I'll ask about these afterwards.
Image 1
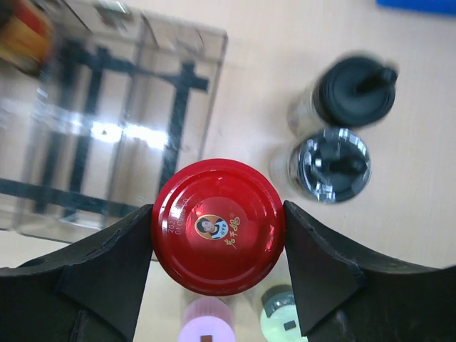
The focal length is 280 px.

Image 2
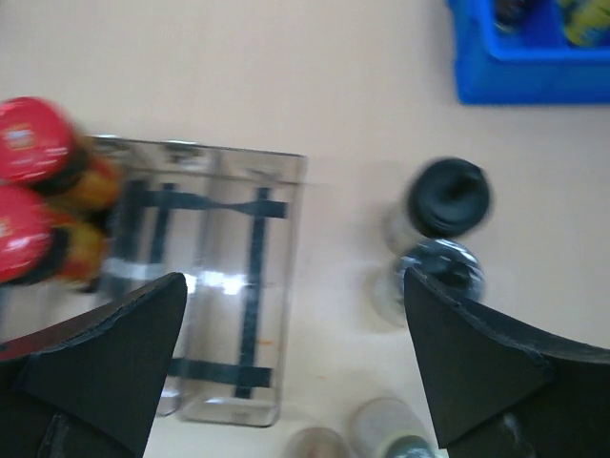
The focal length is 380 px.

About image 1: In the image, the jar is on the right.
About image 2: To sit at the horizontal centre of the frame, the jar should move right.
